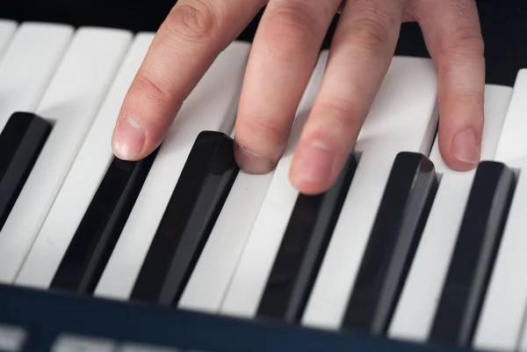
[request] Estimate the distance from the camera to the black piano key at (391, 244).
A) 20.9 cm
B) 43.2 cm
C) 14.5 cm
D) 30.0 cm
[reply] B
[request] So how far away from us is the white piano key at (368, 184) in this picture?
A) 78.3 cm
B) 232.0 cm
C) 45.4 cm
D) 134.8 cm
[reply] C
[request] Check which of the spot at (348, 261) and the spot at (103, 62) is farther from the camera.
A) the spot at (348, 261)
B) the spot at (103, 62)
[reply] B
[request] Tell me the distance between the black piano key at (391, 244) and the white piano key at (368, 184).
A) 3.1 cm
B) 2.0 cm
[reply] A
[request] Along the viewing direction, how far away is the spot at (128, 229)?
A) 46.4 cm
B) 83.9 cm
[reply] A
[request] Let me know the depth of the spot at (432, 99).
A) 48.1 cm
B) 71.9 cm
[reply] A
